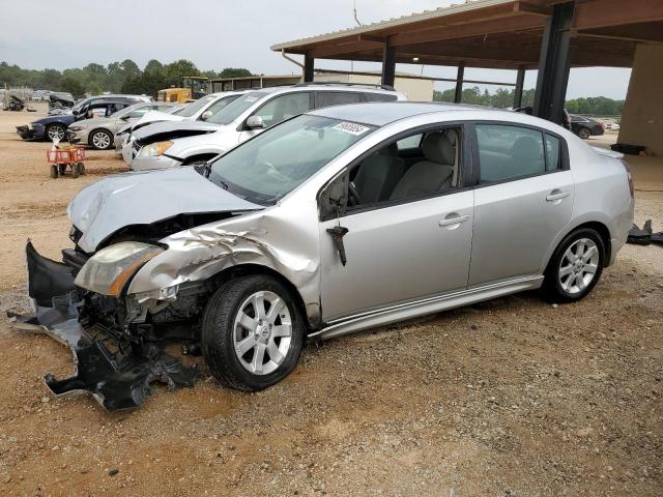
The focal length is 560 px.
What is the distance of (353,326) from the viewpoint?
3.65 meters

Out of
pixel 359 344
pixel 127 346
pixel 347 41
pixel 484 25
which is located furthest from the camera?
pixel 347 41

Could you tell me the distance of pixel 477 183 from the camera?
402 cm

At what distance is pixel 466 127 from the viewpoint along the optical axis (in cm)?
407

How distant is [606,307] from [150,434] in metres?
3.89

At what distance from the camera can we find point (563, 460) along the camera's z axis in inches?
112

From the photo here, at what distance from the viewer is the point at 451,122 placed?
4039mm

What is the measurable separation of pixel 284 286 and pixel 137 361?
3.14 feet

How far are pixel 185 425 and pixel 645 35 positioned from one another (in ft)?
54.1

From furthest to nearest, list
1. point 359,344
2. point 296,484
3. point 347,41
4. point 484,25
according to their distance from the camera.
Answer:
point 347,41
point 484,25
point 359,344
point 296,484

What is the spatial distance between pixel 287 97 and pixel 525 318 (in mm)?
5409

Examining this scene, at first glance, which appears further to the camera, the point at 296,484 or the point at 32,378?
the point at 32,378

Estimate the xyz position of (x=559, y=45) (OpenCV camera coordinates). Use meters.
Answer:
(4.49, -4.00, 10.92)

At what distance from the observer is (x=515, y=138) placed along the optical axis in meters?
4.36

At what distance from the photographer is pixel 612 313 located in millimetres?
4715

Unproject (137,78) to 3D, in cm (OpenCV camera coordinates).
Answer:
(-2381, -2089, 6806)

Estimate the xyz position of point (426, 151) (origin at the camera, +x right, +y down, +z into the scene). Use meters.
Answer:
(0.73, -0.75, 4.28)

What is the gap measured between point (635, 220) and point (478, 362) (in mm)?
5862

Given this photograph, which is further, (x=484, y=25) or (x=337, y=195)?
(x=484, y=25)

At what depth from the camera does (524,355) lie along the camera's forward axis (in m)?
3.92

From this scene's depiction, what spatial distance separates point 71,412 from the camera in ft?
10.0

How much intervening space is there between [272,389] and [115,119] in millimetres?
15504

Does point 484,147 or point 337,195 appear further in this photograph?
point 484,147
